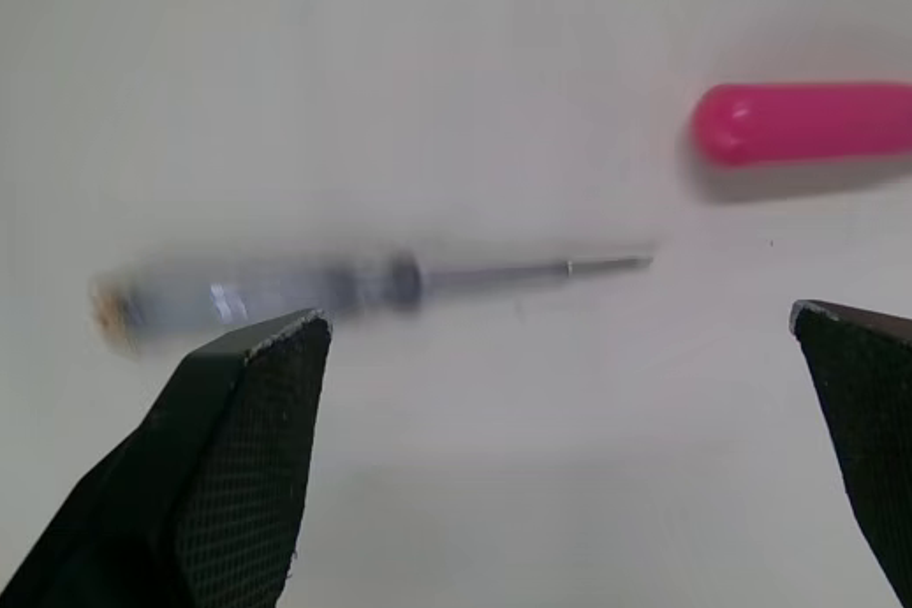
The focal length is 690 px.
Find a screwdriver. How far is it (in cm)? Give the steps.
Pixel: (777, 122)
Endpoints: (878, 83), (880, 154)
Size in the image = sqrt((880 - 878)^2 + (154 - 83)^2) = 71 px
Real size ≈ 1.8 cm
Depth = focal length * real size / size in the image = 690 * 1.8 / 71 = 17.5 cm
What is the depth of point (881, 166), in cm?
19.3
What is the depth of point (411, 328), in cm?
17.2
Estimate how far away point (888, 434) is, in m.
0.077
